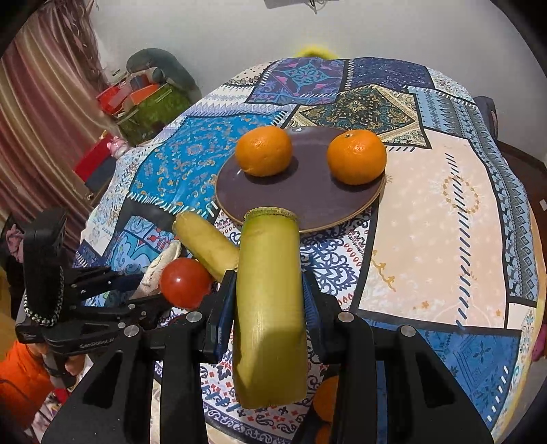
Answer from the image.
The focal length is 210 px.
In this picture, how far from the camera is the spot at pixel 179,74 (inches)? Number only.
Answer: 44.6
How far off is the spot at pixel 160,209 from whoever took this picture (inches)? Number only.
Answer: 11.4
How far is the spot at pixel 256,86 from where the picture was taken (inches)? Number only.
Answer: 16.8
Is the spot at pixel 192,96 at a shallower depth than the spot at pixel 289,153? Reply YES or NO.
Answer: NO.
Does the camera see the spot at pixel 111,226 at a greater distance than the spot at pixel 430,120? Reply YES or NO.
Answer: YES.
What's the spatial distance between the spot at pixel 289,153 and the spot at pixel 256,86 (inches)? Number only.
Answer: 12.8
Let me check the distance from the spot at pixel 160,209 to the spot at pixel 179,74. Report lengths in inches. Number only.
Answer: 56.5
